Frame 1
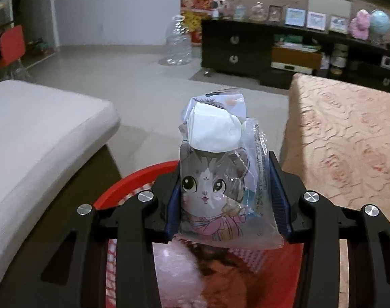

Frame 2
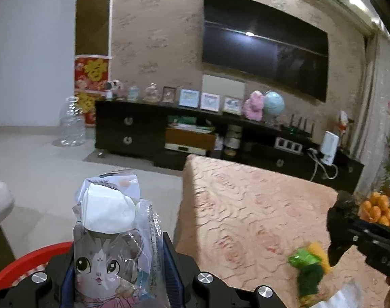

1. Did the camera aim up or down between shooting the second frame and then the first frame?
down
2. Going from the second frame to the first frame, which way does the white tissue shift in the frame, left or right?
right
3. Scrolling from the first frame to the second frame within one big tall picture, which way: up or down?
up
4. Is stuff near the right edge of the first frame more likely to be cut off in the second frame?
no
